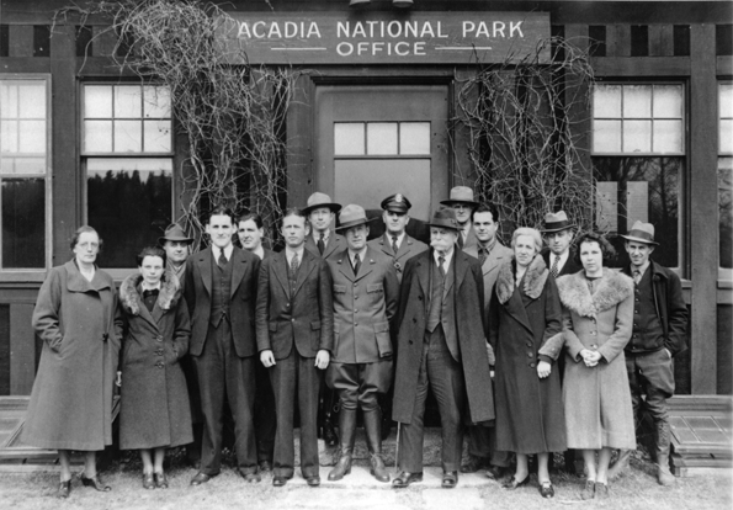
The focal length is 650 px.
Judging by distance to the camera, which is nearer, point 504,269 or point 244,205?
point 504,269

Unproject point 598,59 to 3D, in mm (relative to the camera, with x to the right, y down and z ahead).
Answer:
(2279, -1921, 6393)

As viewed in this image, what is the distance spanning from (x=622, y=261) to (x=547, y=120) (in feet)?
5.31

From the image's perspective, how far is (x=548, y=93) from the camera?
6315 mm

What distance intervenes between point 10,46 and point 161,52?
160cm

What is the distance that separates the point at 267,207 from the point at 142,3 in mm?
2257

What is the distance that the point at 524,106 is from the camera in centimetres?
633

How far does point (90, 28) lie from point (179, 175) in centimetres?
166

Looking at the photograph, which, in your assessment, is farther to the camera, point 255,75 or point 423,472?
point 255,75

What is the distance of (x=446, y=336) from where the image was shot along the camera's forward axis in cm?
481

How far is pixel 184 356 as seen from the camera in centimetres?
508

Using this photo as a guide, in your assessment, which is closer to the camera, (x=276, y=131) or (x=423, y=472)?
(x=423, y=472)

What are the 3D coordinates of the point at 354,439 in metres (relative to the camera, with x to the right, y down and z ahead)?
(-0.10, 1.42, 5.03)

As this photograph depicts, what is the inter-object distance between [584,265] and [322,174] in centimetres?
280

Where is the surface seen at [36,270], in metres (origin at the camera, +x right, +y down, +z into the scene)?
(-3.24, 0.15, 6.37)

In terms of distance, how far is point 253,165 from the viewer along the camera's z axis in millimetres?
6294

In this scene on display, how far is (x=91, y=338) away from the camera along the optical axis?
15.5 ft

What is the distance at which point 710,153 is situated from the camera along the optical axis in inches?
251

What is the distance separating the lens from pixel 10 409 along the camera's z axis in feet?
20.3

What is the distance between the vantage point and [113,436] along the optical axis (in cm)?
527

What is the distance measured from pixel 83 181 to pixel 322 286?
3106 millimetres
